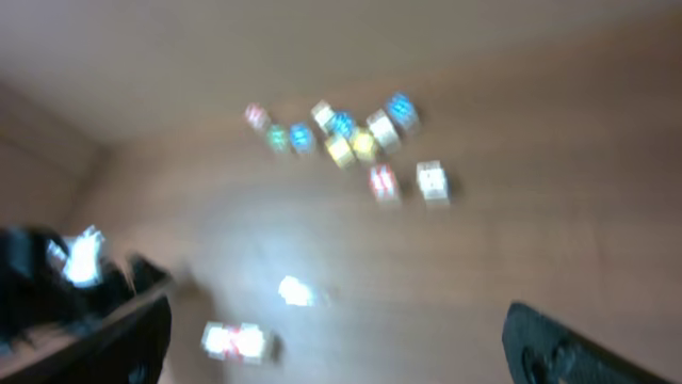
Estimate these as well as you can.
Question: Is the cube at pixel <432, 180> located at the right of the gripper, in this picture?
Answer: yep

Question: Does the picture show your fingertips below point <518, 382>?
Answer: nope

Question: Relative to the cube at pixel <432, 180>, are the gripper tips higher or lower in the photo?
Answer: lower

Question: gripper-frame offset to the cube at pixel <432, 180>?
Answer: right: 119 mm; down: 101 mm; forward: 339 mm

